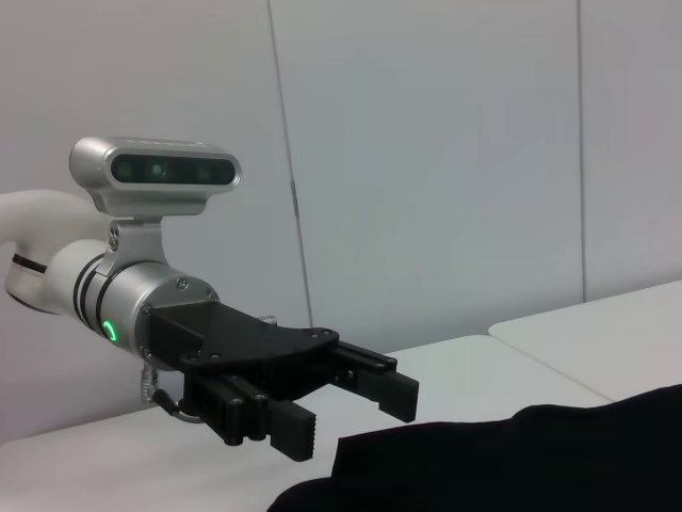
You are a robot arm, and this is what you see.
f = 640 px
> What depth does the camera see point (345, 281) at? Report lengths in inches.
Roughly 33.8 inches
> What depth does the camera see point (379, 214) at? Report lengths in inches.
Roughly 33.4 inches
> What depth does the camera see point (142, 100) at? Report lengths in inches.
Roughly 29.2 inches
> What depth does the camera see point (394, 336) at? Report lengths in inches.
Roughly 35.2 inches
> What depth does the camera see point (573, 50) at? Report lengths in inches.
Roughly 34.0 inches
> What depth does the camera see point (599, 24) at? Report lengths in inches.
Roughly 34.0 inches
